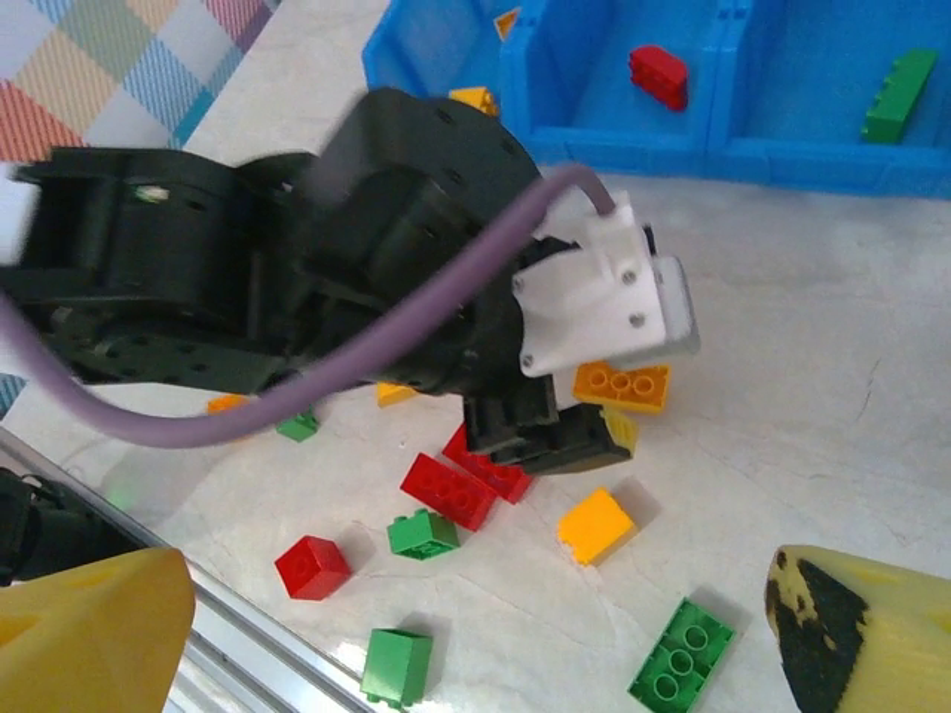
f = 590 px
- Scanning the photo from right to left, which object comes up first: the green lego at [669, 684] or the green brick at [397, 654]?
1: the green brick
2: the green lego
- 2
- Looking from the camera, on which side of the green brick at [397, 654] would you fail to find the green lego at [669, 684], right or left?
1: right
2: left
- 2
